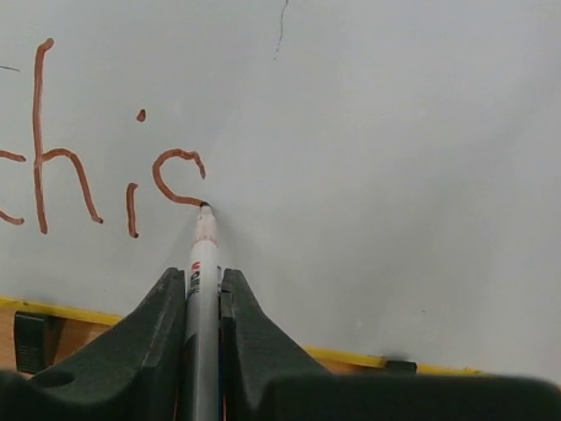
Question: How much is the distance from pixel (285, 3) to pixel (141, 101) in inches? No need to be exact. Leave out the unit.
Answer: 2

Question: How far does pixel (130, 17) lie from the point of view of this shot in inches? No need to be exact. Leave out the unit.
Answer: 6

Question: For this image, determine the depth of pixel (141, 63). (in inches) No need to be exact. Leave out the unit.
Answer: 6

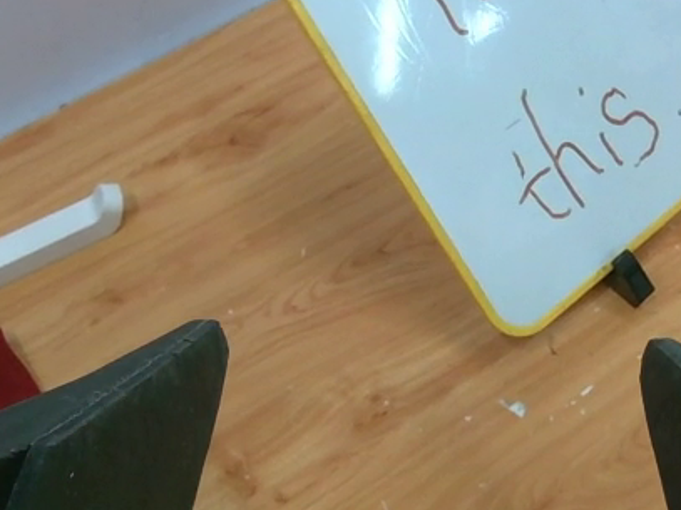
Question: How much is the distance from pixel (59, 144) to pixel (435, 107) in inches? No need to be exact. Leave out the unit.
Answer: 16

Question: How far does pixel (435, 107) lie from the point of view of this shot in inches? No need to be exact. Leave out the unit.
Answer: 15

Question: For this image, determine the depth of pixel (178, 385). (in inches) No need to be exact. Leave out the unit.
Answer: 5

